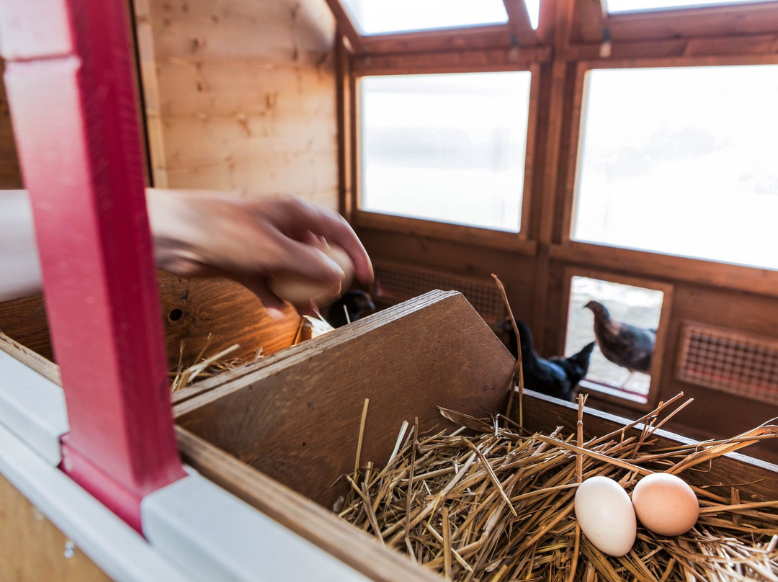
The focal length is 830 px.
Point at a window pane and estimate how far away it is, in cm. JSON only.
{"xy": [446, 147], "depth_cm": 222.5}
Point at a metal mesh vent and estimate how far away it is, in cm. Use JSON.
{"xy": [444, 281], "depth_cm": 229.0}
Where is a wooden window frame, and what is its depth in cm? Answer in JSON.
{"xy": [447, 68], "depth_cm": 213.3}
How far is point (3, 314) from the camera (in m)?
1.046
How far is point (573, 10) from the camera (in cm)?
186.4
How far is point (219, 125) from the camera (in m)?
2.011
